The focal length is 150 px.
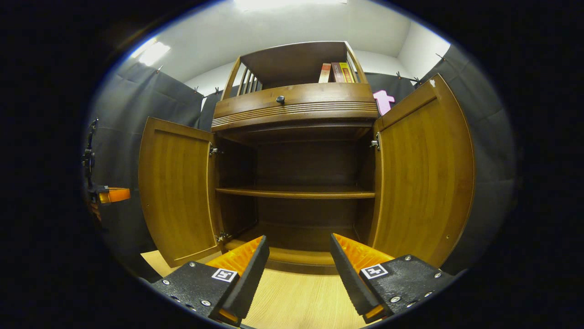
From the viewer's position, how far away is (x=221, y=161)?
55.6 centimetres

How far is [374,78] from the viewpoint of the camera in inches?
33.52

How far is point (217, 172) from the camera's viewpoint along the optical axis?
53.3cm

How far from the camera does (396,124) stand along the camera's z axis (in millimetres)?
254

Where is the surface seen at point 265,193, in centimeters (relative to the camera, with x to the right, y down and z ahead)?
(-9.2, 9.5, 47.0)

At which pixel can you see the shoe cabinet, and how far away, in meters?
(292,105), 0.423 meters

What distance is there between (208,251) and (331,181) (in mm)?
712

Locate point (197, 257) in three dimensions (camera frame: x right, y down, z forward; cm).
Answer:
(-36.2, 38.5, 36.3)

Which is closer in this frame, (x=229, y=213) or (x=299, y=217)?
(x=229, y=213)

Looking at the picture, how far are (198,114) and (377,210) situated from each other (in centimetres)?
150.5

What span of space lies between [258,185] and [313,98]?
1.682 feet

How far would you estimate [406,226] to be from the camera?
204 millimetres

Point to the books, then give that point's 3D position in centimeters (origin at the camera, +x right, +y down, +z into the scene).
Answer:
[338,73], at (22.3, -53.1, 55.4)

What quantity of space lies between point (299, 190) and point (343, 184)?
1.042 feet

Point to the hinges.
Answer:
(213, 150)

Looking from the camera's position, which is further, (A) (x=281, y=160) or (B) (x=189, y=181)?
(A) (x=281, y=160)

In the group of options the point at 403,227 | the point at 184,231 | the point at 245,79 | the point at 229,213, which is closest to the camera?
the point at 403,227

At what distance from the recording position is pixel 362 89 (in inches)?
14.59

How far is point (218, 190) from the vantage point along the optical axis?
1.678 ft

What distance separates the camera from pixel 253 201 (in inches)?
32.55
